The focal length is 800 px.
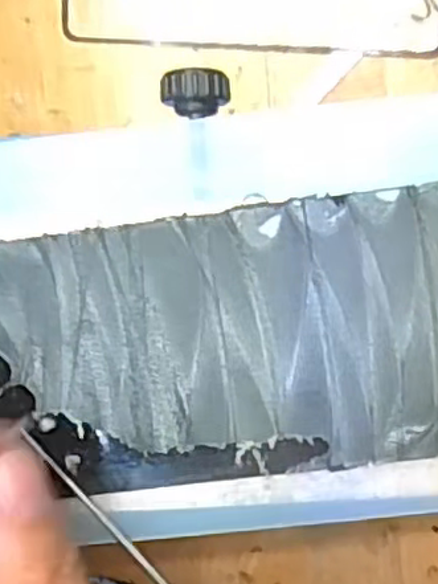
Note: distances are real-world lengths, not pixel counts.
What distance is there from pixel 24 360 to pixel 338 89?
0.599ft

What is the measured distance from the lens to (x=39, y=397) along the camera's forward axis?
0.21 m

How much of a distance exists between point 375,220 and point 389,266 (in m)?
0.01

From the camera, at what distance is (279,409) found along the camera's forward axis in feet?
0.68

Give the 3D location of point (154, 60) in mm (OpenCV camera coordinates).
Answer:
(-26, -93, 336)

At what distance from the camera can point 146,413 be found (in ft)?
0.69

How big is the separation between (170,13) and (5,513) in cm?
22.5

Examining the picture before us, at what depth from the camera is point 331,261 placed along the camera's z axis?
20.1 cm

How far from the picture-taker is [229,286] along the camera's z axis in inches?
8.09

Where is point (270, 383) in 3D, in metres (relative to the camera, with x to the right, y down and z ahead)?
(0.013, 0.024, 0.206)

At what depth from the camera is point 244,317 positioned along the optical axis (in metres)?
0.21

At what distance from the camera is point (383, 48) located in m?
0.33

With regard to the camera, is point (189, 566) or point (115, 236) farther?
point (189, 566)

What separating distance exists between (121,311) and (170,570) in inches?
7.56

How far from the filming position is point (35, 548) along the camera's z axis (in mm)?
181

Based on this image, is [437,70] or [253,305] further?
[437,70]

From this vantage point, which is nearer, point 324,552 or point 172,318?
point 172,318

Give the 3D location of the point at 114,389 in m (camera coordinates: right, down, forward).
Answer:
(-0.027, 0.026, 0.211)

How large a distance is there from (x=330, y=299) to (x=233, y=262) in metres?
0.03

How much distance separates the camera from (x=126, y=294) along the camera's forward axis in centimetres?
20.8

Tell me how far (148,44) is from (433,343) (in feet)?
0.64
